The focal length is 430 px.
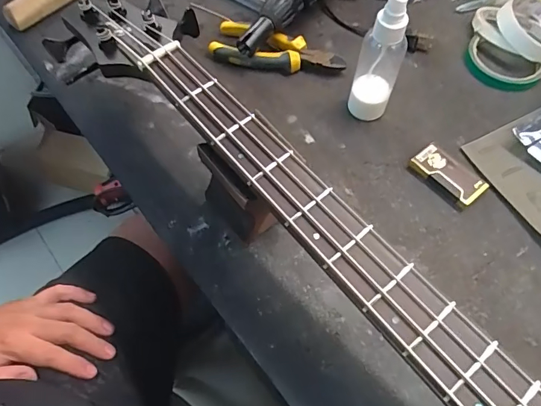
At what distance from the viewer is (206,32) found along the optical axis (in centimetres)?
52.7

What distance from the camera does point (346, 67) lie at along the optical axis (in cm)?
48.8

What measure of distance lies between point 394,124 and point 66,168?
0.905 m

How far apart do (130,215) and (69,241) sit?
193 mm

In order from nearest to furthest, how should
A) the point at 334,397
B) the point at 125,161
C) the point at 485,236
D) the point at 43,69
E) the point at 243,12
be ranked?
1. the point at 334,397
2. the point at 485,236
3. the point at 125,161
4. the point at 43,69
5. the point at 243,12

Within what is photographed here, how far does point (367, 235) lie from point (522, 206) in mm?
210

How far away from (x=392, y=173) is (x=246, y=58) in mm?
206

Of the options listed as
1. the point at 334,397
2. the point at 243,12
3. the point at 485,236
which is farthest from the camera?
the point at 243,12

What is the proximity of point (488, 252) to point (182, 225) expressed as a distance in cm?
28.1

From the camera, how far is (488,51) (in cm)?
50.8

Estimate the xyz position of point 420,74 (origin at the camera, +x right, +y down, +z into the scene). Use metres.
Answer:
(0.173, -0.148, 0.501)

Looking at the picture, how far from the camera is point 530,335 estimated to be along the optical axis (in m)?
0.357

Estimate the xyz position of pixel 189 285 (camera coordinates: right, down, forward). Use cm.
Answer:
(-15.4, 15.7, 82.7)

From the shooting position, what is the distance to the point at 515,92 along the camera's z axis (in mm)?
485

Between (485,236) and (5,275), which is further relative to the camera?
(5,275)

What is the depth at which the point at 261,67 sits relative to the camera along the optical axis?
49.5cm

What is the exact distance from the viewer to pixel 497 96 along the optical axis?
0.487m

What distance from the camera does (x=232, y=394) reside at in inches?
41.64

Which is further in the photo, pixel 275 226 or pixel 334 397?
pixel 275 226

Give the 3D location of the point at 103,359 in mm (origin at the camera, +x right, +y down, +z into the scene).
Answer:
(-195, 184, 509)

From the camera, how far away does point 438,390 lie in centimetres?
25.4

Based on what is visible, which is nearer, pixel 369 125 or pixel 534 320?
pixel 534 320

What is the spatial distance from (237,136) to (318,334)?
174 millimetres
